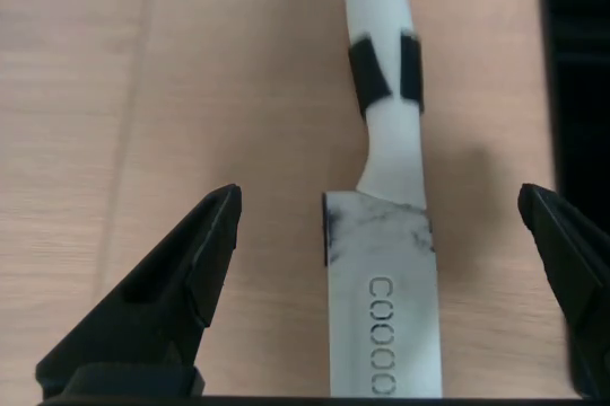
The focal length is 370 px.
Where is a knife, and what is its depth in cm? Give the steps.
Position in the image: (377, 231)
Edge pixels: (323, 201), (425, 197)
Size in the image = √((425 − 323)² + (201 − 197)²) = 102 px
Actual size ≈ 4.6 cm
Distance from the camera = focal length × actual size / size in the image = 370 × 4.6 / 102 = 16.7 cm
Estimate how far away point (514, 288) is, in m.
0.17
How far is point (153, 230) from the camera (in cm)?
17.4
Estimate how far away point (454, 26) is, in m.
0.20
